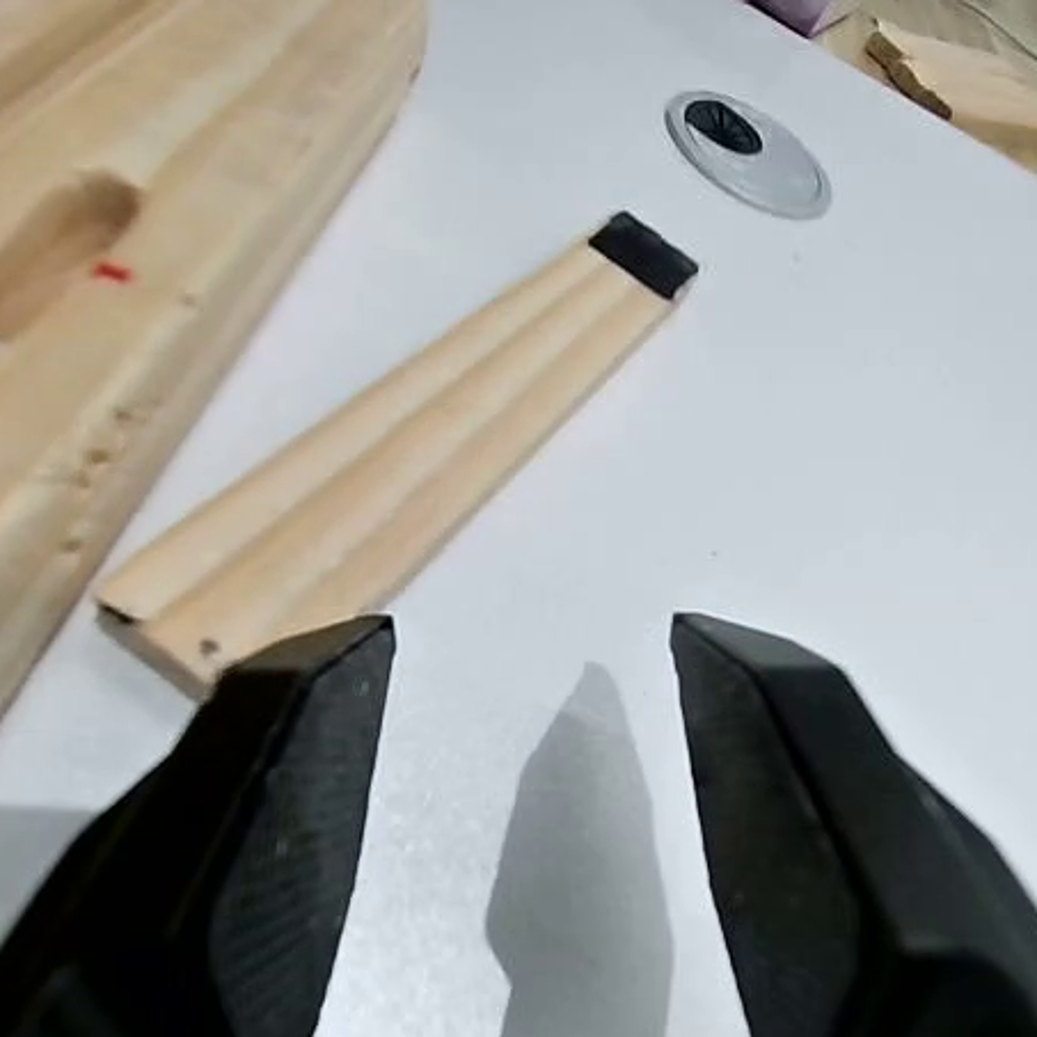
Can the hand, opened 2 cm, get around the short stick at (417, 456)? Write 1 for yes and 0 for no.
0
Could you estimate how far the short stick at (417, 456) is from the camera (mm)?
about 122 mm
